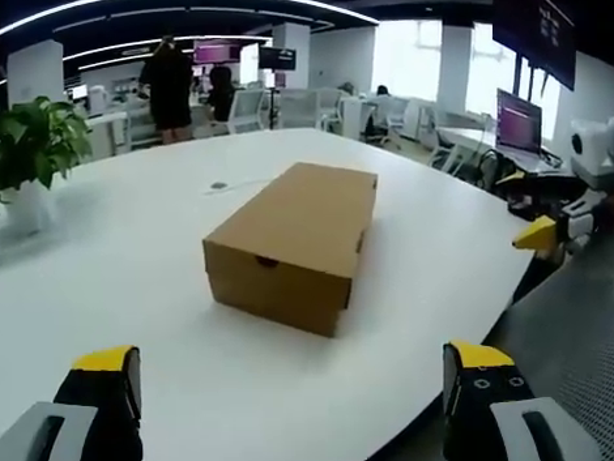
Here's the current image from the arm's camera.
Which is nearest the camera out of the white round table at pixel 128,307 and the person standing at pixel 167,86?

the white round table

Which is the more distant of the spot at 375,152 and the spot at 379,443?

the spot at 375,152

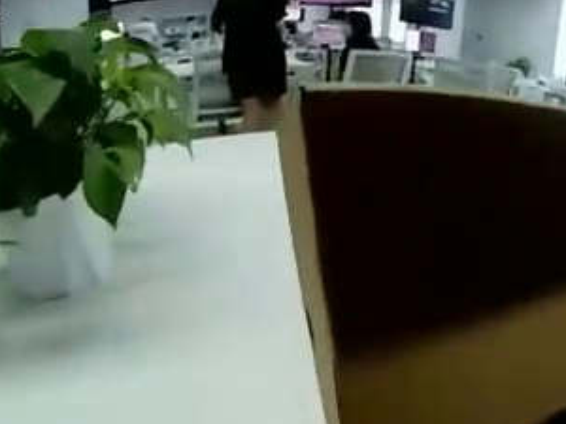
Which is nearest the camera out of the white pot at pixel 59,253 and the person at pixel 253,25?

the white pot

Which is the more distant of the spot at 33,91 and the spot at 444,27?

the spot at 444,27

